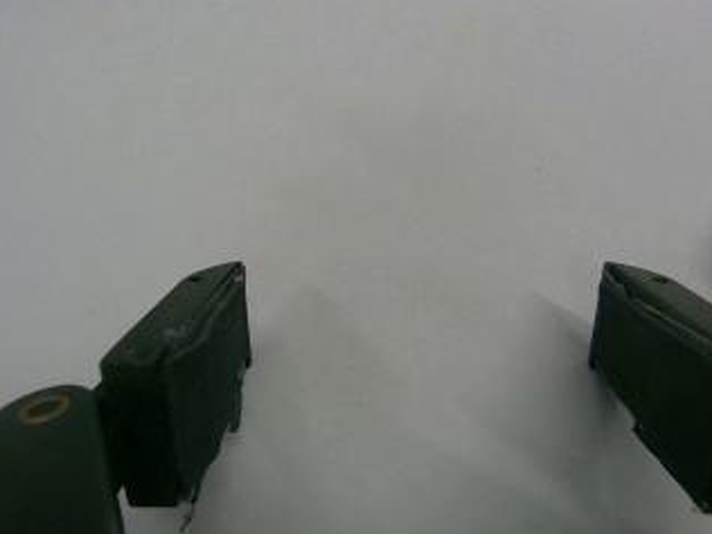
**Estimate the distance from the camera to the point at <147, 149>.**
The depth at the point at <147, 149> is 0.139 meters.

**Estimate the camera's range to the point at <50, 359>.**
The point at <50, 359> lies at roughly 0.111 meters from the camera.

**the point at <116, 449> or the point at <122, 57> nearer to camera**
Comparing the point at <116, 449> with the point at <122, 57>, the nearer to the camera is the point at <116, 449>.

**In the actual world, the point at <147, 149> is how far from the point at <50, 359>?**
Straight-line distance, the point at <147, 149> to the point at <50, 359>: 0.060 meters.

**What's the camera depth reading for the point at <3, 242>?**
The distance between the lens and the point at <3, 242> is 0.126 meters.

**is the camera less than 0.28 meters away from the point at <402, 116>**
Yes.

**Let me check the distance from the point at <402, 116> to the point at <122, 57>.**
The Euclidean distance from the point at <402, 116> to the point at <122, 57> measures 0.092 meters.

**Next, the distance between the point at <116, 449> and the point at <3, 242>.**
As the crow flies, the point at <116, 449> to the point at <3, 242> is 0.088 meters.

